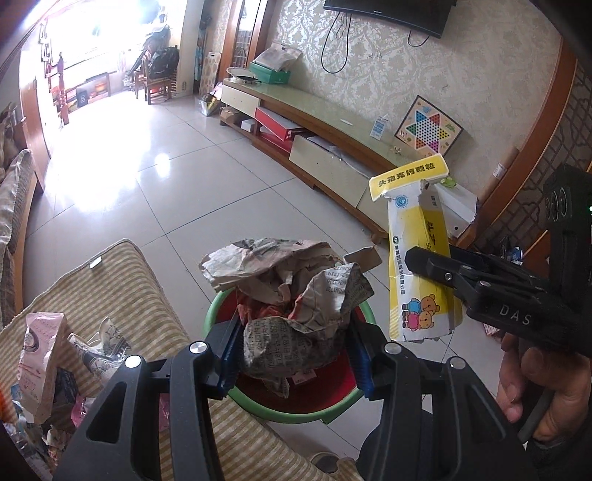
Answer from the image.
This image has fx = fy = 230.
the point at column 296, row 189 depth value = 1.199 m
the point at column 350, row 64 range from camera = 1.017 m
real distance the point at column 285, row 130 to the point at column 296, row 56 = 0.766 m
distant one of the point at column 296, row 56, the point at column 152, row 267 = The point at column 296, row 56
